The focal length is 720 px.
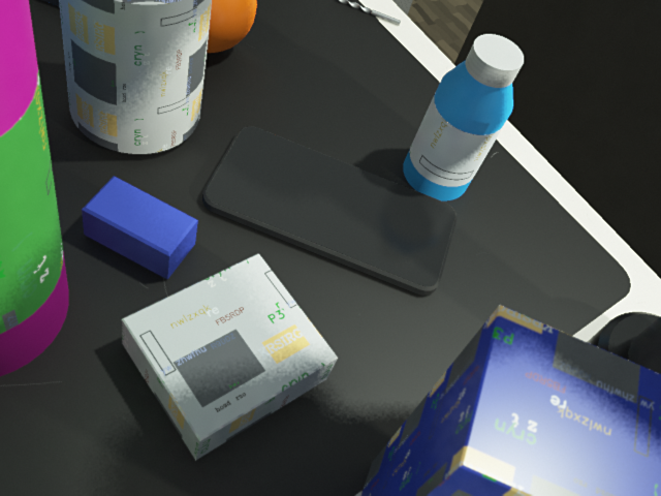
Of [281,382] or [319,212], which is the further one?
[319,212]

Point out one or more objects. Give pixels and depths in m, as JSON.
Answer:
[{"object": "block", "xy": [139, 226], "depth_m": 0.384}, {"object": "bottle", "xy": [464, 119], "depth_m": 0.420}, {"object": "box", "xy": [226, 352], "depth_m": 0.352}]

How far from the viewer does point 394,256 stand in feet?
1.420

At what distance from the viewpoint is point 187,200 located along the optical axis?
1.420 feet

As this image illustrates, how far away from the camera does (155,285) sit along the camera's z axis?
39.6 centimetres

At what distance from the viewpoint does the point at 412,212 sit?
0.456 m

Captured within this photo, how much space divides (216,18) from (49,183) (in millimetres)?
216

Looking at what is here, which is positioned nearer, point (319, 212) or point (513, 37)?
point (319, 212)

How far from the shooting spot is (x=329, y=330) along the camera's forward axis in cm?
40.4

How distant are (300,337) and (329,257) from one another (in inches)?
2.99

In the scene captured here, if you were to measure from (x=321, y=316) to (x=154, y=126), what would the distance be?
0.148 meters

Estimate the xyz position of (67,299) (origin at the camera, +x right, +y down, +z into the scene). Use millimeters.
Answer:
(-136, 26, 372)

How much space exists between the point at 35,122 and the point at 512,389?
0.615ft

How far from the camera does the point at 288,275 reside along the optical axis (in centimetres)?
41.9

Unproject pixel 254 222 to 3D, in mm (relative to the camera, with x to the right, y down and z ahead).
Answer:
(-45, -15, 426)

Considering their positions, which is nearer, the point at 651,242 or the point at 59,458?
the point at 59,458

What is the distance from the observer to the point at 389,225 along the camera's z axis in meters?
0.446

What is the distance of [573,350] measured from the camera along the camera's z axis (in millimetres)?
233
